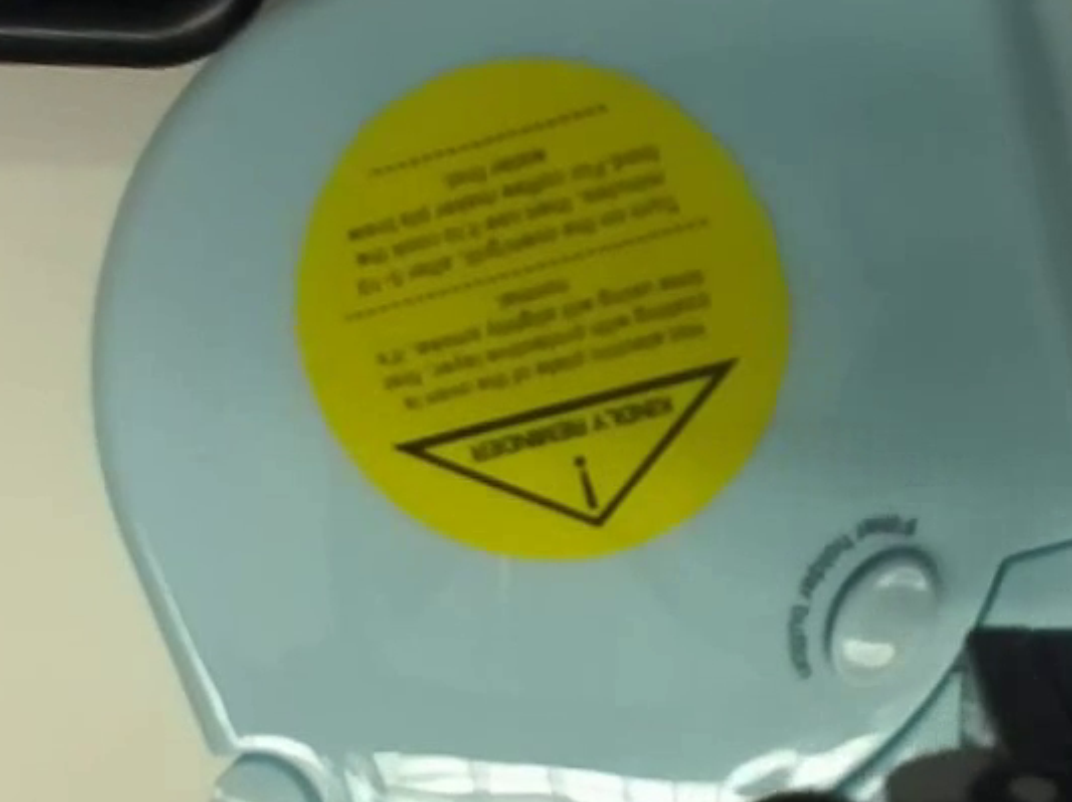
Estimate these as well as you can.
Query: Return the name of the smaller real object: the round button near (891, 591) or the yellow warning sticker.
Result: the round button
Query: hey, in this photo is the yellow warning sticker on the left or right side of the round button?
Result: left
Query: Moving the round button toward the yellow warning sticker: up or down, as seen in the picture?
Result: up
